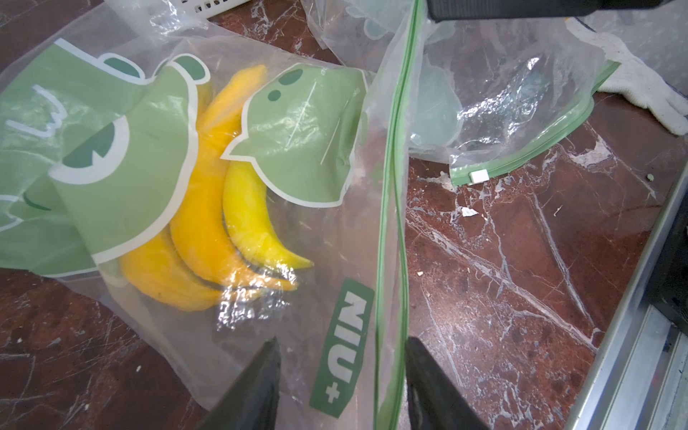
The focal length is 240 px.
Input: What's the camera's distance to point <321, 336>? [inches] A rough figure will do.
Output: 7
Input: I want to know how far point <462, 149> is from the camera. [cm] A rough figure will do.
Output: 20
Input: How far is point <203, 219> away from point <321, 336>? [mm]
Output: 111
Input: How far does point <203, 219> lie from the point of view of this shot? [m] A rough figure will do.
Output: 0.16
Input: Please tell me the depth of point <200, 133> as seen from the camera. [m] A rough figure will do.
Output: 0.16
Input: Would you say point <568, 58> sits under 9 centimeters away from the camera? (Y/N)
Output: N
